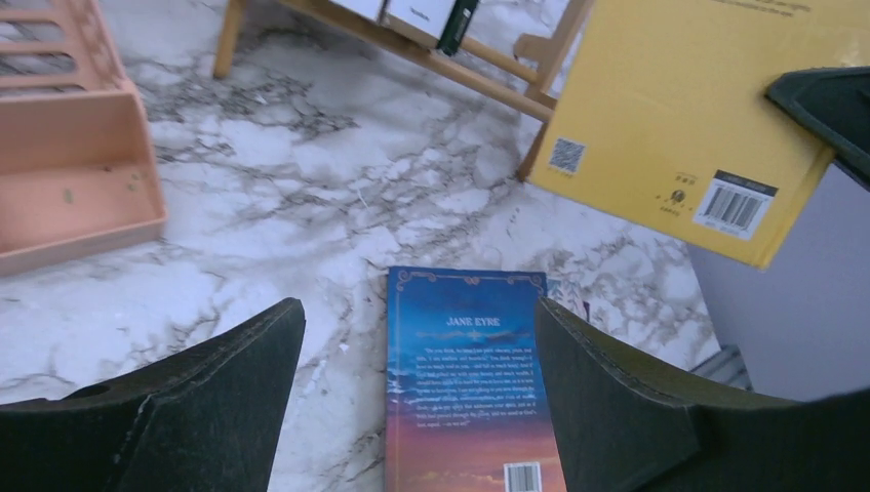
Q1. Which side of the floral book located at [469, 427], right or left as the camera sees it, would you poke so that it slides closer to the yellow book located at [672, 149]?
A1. Left

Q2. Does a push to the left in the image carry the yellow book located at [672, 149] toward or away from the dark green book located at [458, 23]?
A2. Toward

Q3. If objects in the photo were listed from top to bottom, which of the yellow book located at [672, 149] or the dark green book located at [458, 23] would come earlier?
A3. The dark green book

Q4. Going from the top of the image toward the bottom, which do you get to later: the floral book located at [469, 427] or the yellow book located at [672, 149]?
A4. The floral book

